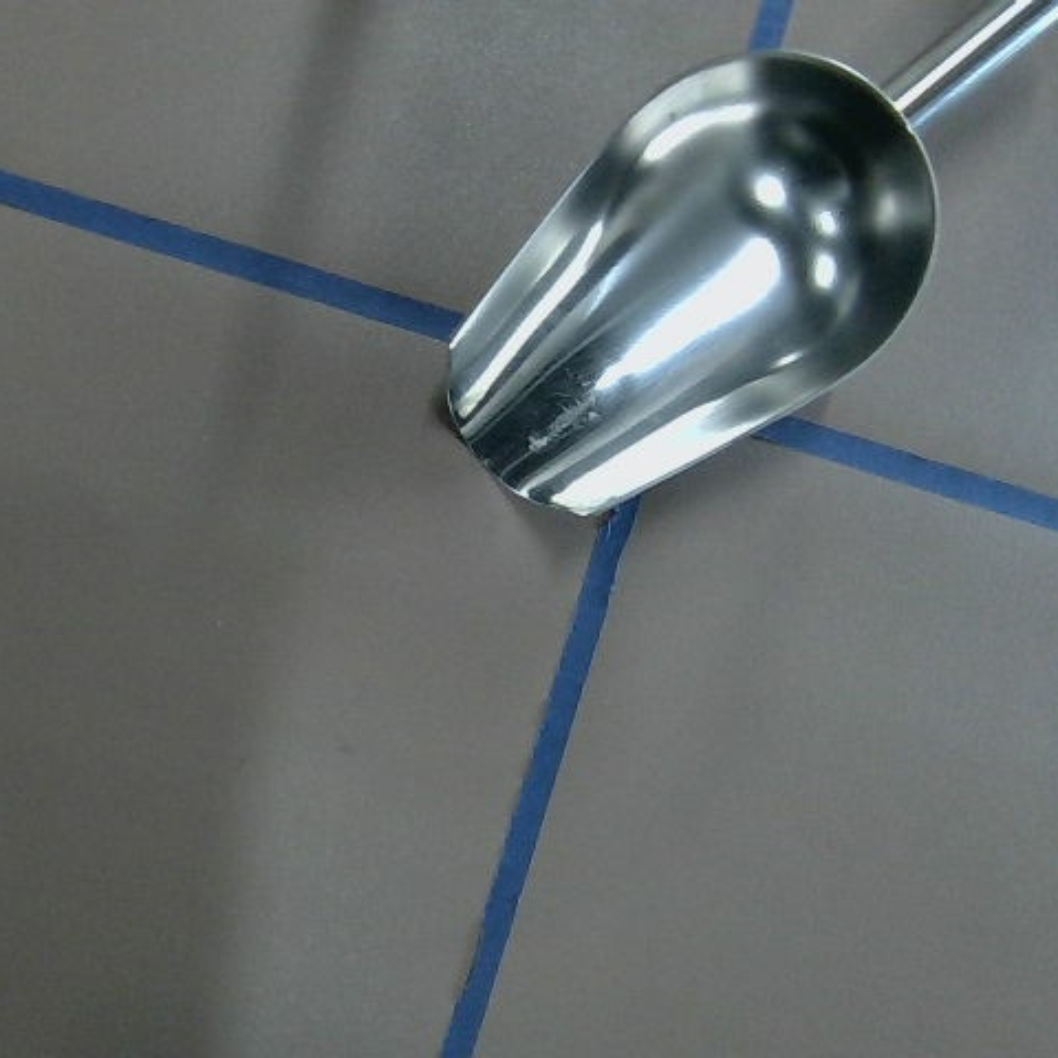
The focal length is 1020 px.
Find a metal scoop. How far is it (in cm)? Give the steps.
Location: (739, 247)
Edges: (640, 112), (893, 329)
Size in the image = sqrt((893 - 640)**2 + (329 - 112)**2) = 333 px
Actual size ~ 9.7 cm
Depth = focal length * actual size / size in the image = 1020 * 9.7 / 333 = 29.7 cm
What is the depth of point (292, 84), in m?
0.322
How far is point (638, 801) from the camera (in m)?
0.335
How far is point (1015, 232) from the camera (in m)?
0.336
